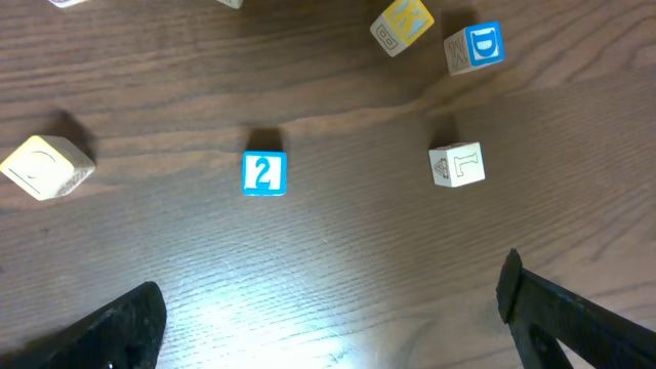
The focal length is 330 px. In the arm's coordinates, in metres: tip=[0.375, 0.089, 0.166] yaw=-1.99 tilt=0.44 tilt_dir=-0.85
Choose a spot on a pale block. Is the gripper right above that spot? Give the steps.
Pale block: at (48, 167)
Spot straight below the gripper: (283, 219)
Offset right in the picture ≈ -0.146 m
Offset up in the picture ≈ 0.039 m
Picture right, in the arm's axes = (cos(yaw), sin(yaw)) = (cos(-1.99), sin(-1.99)) = (-0.407, -0.913)
Picture up, in the arm's axes = (-sin(yaw), cos(yaw)) = (0.913, -0.407)
Move = offset right × picture right + offset up × picture up = -0.146 × (-0.407, -0.913) + 0.039 × (0.913, -0.407) = (0.095, 0.117) m
Target = tip + move = (0.375, 0.089) + (0.095, 0.117) = (0.470, 0.206) m
Length of the move = √(0.095² + 0.117²) = 0.151 m
Lined up (within 0.02 m)? 0.151 ≥ 0.02, so no
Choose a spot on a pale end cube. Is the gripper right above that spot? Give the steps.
Pale end cube: at (473, 46)
Spot straight below the gripper: (283, 219)
Offset right in the picture ≈ 0.140 m
Offset up in the picture ≈ 0.135 m
Picture right, in the arm's axes = (cos(yaw), sin(yaw)) = (cos(-1.99), sin(-1.99)) = (-0.407, -0.913)
Picture up, in the arm's axes = (-sin(yaw), cos(yaw)) = (0.913, -0.407)
Move = offset right × picture right + offset up × picture up = 0.140 × (-0.407, -0.913) + 0.135 × (0.913, -0.407) = (0.066, -0.183) m
Target = tip + move = (0.375, 0.089) + (0.066, -0.183) = (0.441, -0.094) m
Length of the move = √(0.066² + (-0.183)²) = 0.195 m
Lined up (within 0.02 m)? 0.195 ≥ 0.02, so no
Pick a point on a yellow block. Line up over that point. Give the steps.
Yellow block: at (408, 16)
Spot straight below the gripper: (283, 219)
Offset right in the picture ≈ 0.086 m
Offset up in the picture ≈ 0.150 m
Picture right, in the arm's axes = (cos(yaw), sin(yaw)) = (cos(-1.99), sin(-1.99)) = (-0.407, -0.913)
Picture up, in the arm's axes = (-sin(yaw), cos(yaw)) = (0.913, -0.407)
Move = offset right × picture right + offset up × picture up = 0.086 × (-0.407, -0.913) + 0.150 × (0.913, -0.407) = (0.102, -0.140) m
Target = tip + move = (0.375, 0.089) + (0.102, -0.140) = (0.477, -0.051) m
Length of the move = √(0.102² + (-0.140)²) = 0.173 m
Lined up already (within 0.02 m)? 0.173 ≥ 0.02, so no
